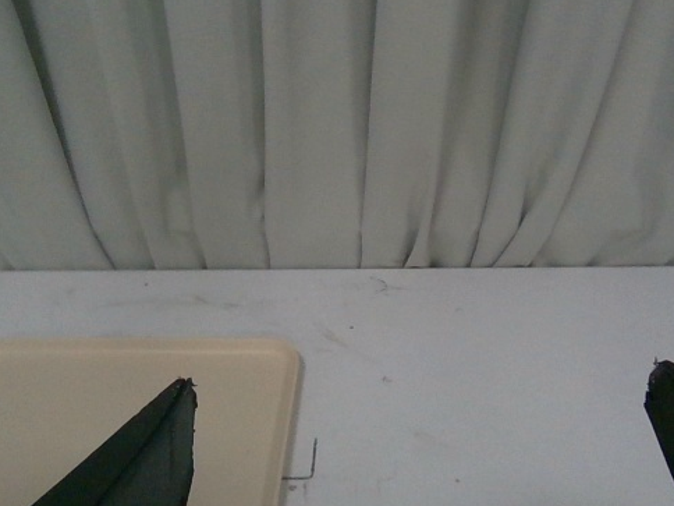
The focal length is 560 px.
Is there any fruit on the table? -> No, there isn't any.
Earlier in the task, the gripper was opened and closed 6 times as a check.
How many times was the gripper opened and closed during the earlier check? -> The gripper was opened and closed 6 times.
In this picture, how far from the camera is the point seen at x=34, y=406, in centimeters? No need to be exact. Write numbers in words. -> Forty-six centimetres.
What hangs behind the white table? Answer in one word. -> Curtain
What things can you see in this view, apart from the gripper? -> A beige tray, a white table, a grey curtain
